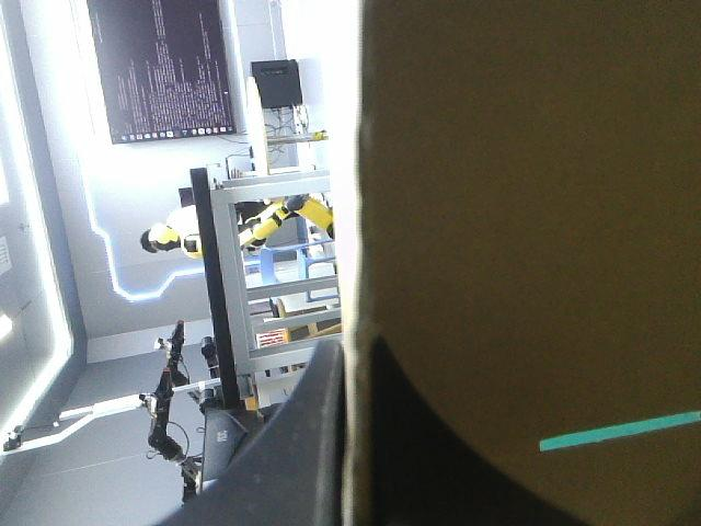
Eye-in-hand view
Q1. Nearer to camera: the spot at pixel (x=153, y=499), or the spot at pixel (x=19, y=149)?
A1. spot at pixel (x=153, y=499)

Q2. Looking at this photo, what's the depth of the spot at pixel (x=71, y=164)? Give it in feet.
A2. 17.4

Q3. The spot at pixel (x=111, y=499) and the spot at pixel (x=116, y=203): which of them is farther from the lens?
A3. spot at pixel (x=116, y=203)

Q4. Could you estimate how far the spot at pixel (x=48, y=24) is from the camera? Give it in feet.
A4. 16.4

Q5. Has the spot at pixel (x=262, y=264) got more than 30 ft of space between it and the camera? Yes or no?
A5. No

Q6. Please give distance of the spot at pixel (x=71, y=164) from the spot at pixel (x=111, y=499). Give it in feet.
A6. 10.1

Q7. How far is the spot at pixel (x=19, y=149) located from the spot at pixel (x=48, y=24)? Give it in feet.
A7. 3.9

